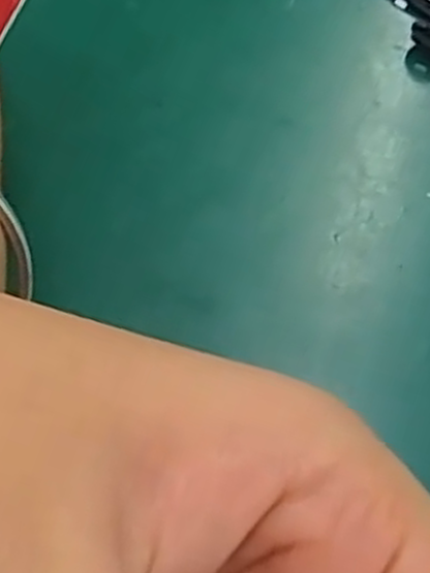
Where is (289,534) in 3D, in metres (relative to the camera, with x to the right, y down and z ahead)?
(0.009, 0.031, 0.105)

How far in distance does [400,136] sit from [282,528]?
19.1 centimetres

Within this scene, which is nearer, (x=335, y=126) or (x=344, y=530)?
(x=344, y=530)

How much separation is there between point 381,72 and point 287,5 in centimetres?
4.9

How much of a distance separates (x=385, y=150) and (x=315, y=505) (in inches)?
7.23

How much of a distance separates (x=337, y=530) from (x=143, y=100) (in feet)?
0.691

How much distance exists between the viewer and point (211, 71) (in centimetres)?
28.9

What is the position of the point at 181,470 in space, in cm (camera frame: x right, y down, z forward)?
(-0.4, 2.2, 10.4)

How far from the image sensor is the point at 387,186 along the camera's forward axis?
0.854 feet

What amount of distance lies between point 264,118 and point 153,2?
7.0cm

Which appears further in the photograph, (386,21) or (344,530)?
(386,21)

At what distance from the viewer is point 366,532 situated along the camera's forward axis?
4.06 inches

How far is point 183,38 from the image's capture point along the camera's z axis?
299 millimetres

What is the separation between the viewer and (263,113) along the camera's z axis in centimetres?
28.0

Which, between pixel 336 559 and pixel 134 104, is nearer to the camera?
pixel 336 559

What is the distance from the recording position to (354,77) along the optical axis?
28.0 cm

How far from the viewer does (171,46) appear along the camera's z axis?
0.298m

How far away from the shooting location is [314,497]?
105mm

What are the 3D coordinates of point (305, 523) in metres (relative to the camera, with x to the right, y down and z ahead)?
(0.011, 0.029, 0.104)

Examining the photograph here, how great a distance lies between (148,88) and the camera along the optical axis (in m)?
0.288

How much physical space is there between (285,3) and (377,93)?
56 mm
